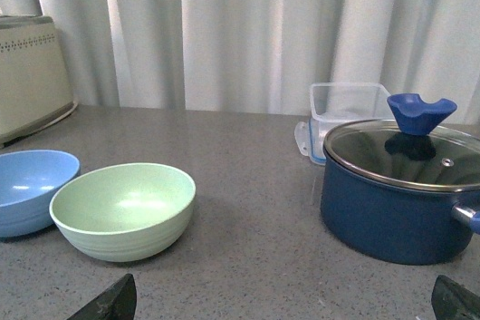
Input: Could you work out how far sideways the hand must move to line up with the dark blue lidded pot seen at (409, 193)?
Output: Probably 12.9 cm right.
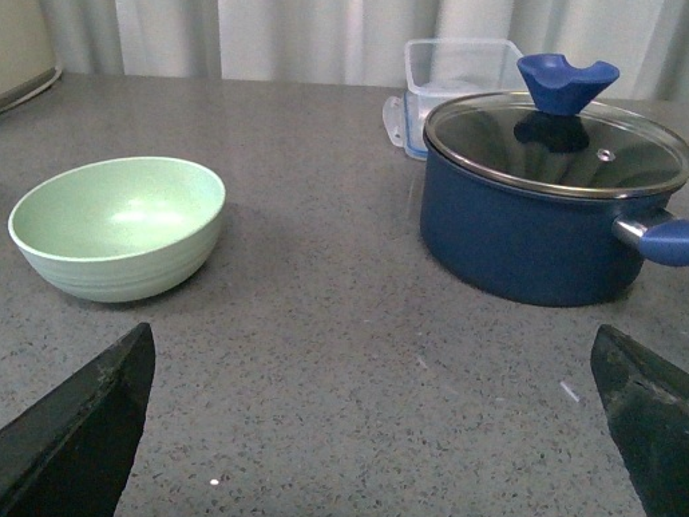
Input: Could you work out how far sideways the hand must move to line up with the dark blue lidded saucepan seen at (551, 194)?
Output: Probably 12.4 cm right.
